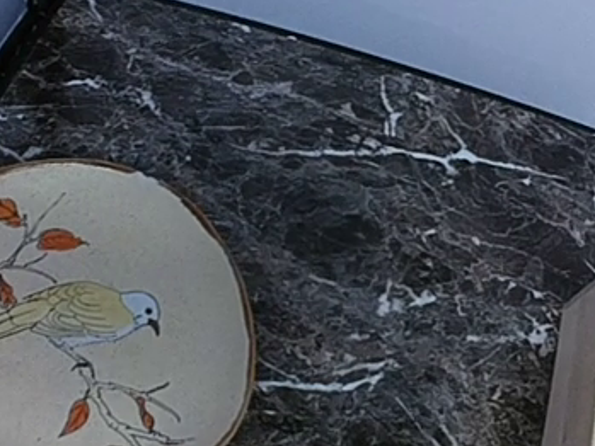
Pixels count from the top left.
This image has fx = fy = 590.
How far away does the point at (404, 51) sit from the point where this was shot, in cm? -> It's 52 cm away.
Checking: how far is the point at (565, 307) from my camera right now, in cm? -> The camera is 39 cm from the point at (565, 307).
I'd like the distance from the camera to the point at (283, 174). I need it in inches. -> I'd say 16 in.
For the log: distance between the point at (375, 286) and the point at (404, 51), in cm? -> About 25 cm.
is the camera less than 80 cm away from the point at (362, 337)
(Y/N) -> Y
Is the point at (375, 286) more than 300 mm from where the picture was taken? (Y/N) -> Y
